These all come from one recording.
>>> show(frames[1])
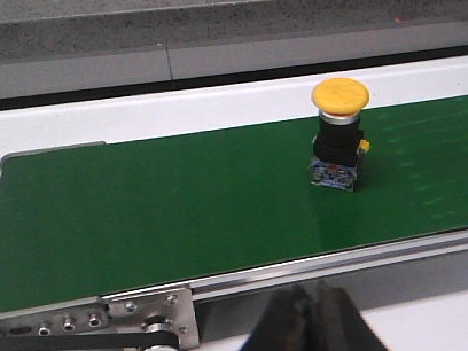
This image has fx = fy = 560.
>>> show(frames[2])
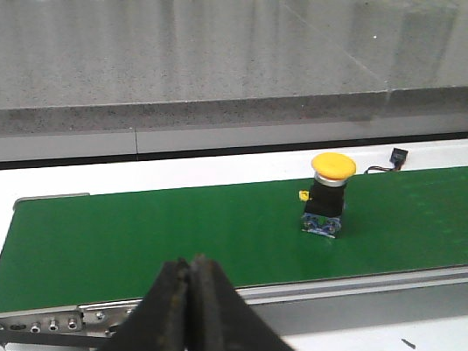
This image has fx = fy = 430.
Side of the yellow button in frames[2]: right.
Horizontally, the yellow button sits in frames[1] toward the right.
